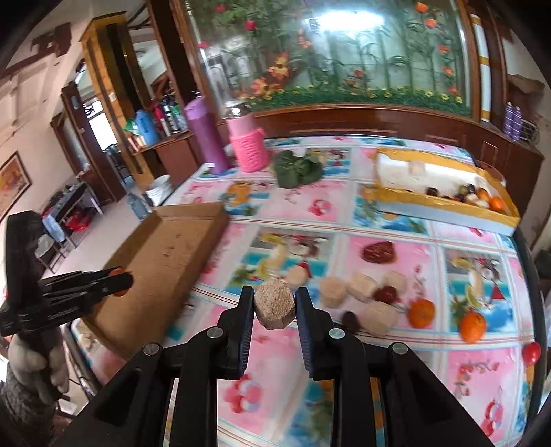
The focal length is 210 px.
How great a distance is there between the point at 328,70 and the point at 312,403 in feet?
4.688

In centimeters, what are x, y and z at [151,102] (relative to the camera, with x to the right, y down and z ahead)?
(-127.0, -142.0, 161.6)

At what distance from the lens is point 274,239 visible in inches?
12.71

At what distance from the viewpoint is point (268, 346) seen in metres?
0.208

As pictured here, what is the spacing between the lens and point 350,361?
0.061 meters

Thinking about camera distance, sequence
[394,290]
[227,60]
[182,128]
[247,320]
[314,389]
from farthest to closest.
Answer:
[182,128] > [227,60] > [394,290] > [314,389] > [247,320]

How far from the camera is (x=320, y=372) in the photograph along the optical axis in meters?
0.065

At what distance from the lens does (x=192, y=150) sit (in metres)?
1.438

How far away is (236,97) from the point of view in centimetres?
124.2

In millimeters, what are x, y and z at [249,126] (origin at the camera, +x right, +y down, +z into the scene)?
(-53, -255, 435)

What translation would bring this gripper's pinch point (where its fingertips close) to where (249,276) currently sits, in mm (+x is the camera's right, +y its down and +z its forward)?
(-32, 17, 154)

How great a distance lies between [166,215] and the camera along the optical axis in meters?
0.437

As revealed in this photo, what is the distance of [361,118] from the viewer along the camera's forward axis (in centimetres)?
100.3

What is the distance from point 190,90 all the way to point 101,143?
3126 millimetres

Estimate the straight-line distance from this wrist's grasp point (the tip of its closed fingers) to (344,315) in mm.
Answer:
110

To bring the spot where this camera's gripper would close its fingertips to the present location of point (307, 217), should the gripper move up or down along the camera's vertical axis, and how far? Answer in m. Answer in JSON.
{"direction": "up", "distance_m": 0.069}

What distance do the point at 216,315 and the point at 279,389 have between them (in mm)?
123

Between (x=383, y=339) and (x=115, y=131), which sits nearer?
(x=383, y=339)

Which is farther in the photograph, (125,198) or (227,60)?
(125,198)

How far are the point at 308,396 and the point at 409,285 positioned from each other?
0.560 feet

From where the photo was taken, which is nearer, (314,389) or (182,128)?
(314,389)

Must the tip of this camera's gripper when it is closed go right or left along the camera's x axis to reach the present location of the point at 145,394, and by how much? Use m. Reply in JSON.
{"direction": "left", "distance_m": 0.039}

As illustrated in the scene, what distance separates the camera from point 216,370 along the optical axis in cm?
6.3

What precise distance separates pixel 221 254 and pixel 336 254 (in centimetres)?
17.4

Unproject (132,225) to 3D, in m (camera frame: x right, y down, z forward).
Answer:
(-1.699, -0.148, 2.166)

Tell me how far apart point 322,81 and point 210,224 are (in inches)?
48.06

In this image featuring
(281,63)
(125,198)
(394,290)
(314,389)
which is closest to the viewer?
(314,389)
